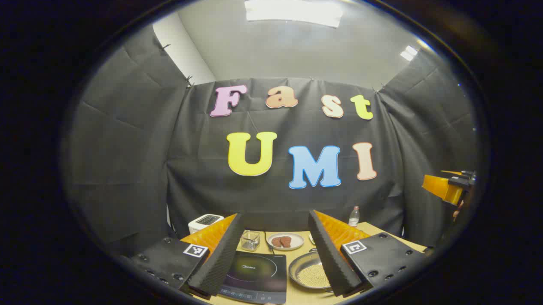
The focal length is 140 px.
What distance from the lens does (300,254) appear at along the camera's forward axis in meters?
0.52

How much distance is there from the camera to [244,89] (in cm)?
113.2

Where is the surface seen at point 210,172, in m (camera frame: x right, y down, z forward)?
(-0.444, 0.167, 0.924)

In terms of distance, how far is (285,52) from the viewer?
1862 mm

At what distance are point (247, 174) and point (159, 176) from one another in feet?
2.26

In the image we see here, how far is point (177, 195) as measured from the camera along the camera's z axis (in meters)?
0.85

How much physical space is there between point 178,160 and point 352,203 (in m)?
1.39

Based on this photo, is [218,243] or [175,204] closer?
[218,243]

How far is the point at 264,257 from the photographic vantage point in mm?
409

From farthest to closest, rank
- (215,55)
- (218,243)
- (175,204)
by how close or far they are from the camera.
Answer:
1. (215,55)
2. (175,204)
3. (218,243)

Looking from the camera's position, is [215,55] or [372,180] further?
[215,55]

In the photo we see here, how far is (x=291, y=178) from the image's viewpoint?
3.006 feet

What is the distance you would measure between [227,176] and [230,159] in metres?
0.14

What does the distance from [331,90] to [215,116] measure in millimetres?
1108

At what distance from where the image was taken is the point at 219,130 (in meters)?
1.01

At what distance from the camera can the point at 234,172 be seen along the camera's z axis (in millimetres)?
926

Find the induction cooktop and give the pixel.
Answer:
(254,272)

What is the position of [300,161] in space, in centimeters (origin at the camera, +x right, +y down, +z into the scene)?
(20.3, 7.1, 94.3)
